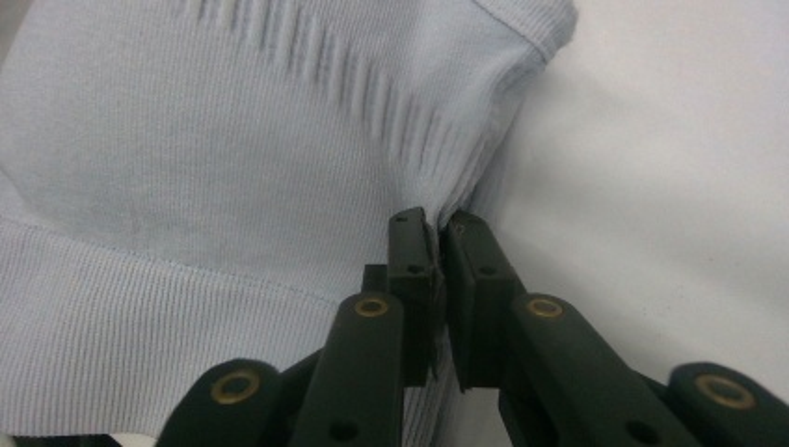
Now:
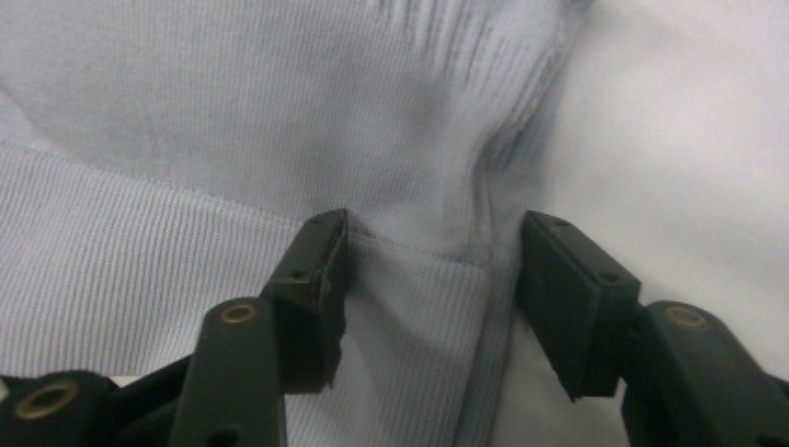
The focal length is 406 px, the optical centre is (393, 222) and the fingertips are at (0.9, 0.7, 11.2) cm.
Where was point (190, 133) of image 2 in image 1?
[169, 211]
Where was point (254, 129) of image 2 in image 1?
[228, 205]
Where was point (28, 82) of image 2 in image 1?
[23, 166]
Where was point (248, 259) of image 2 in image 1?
[222, 323]
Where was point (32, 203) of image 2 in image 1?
[24, 274]
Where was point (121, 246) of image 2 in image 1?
[104, 315]
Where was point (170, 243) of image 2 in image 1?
[148, 310]
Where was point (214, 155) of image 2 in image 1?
[191, 229]
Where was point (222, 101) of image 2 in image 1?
[200, 183]
